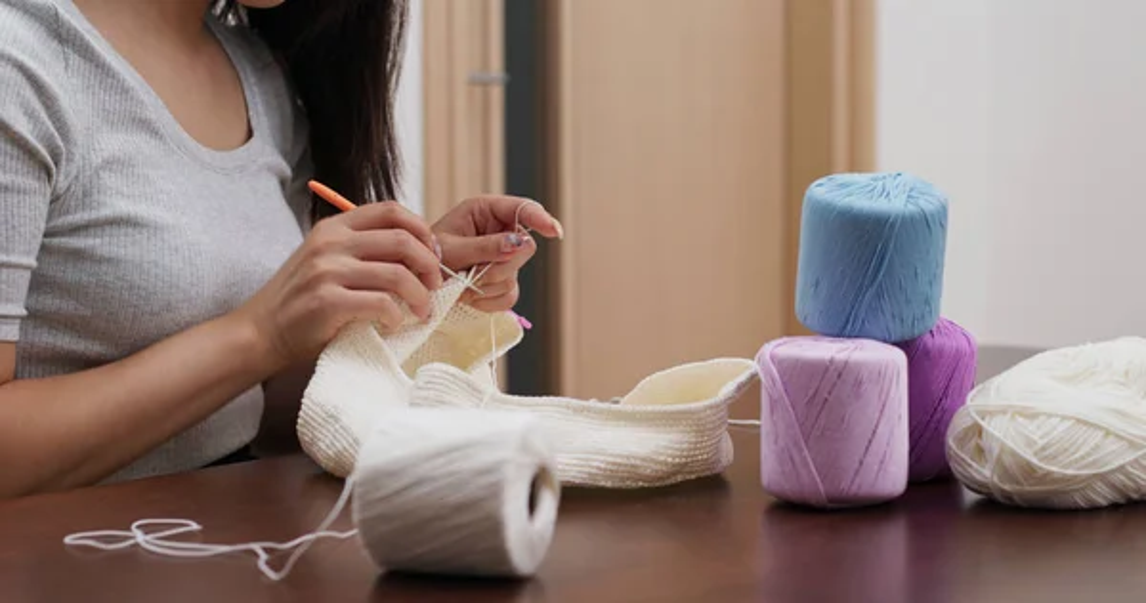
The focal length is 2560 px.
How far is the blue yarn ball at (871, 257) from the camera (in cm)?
113.4
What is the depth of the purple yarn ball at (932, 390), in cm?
116.9
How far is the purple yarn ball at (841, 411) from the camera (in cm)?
110.0
